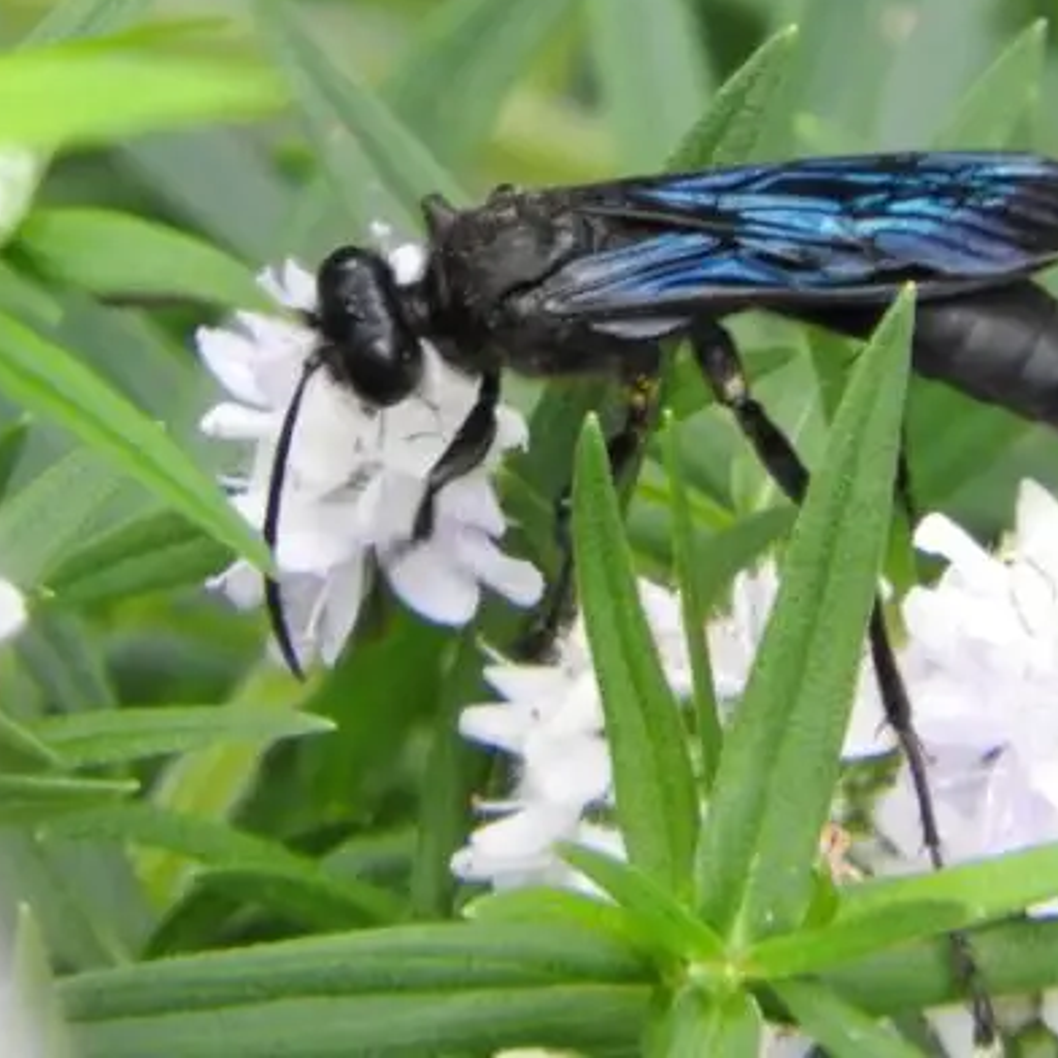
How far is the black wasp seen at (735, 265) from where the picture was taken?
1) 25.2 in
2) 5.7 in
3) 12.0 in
2
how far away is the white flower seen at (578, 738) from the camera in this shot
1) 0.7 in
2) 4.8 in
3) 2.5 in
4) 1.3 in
2
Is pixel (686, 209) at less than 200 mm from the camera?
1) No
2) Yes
2
